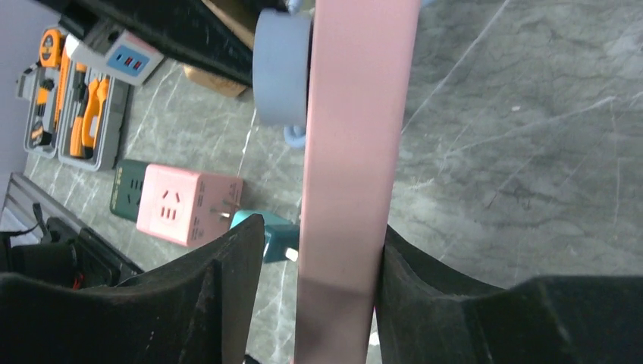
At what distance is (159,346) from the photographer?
2.40 inches

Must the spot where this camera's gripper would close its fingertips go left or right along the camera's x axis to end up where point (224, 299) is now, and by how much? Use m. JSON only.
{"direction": "left", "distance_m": 0.025}

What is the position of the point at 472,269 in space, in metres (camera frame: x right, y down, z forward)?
(0.091, 0.056, 0.207)

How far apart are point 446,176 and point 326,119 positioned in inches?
5.98

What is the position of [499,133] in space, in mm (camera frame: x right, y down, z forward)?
(108, -29, 206)

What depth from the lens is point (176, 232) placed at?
26.0 cm

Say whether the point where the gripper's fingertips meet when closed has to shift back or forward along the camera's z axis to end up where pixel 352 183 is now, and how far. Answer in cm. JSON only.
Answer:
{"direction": "back", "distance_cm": 5.3}

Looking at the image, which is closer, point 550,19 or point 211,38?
point 211,38

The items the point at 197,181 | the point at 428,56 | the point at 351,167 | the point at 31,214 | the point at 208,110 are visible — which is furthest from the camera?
the point at 31,214

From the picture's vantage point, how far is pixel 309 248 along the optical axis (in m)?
0.10

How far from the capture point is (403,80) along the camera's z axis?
0.290ft

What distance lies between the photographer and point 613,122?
0.584 feet

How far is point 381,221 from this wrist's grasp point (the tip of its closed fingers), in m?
0.05

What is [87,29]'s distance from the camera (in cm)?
12.8

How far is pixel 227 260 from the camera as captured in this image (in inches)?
3.90

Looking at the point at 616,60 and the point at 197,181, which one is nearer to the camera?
the point at 616,60

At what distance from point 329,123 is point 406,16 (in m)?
0.03

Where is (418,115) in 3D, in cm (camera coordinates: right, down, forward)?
(6.5, -4.6, 23.2)

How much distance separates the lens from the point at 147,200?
0.27 metres

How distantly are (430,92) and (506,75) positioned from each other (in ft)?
0.16

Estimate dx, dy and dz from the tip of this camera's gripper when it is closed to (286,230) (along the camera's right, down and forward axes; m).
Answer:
(-0.026, 0.020, 0.105)

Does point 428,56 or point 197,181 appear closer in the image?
point 428,56

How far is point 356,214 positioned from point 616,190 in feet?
0.54

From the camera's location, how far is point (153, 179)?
0.896 ft

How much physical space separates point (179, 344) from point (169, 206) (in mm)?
219

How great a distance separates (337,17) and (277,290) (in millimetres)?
244

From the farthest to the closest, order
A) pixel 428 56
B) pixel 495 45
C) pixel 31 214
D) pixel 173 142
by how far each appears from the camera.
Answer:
pixel 31 214
pixel 173 142
pixel 428 56
pixel 495 45
